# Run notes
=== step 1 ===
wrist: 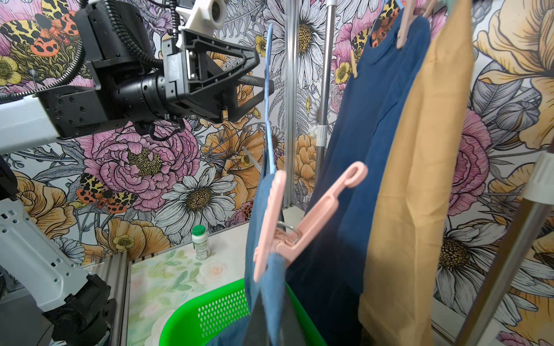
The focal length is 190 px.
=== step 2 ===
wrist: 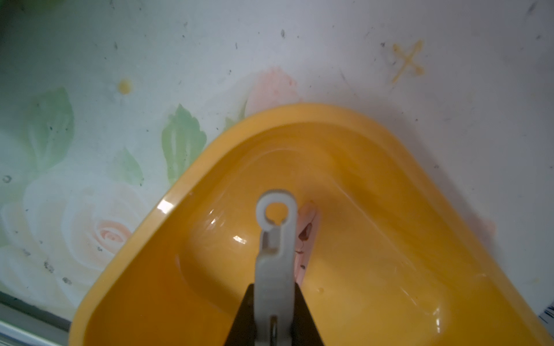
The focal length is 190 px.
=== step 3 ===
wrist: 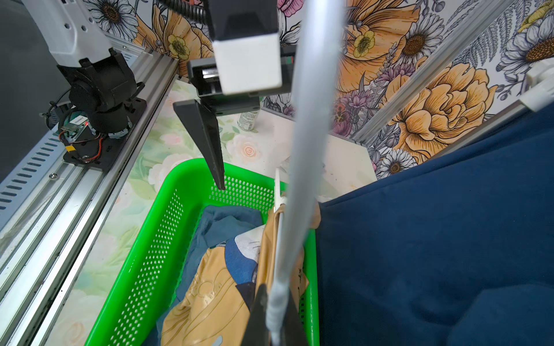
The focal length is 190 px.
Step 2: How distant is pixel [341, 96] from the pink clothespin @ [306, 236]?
~93 mm
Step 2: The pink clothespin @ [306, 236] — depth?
~139 mm
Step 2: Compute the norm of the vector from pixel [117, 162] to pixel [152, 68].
~61 mm
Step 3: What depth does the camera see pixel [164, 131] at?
~457 mm
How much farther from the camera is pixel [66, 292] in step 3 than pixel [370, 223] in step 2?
127 mm
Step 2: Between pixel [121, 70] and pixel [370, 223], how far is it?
~191 mm
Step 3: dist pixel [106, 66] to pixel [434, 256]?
~535 mm
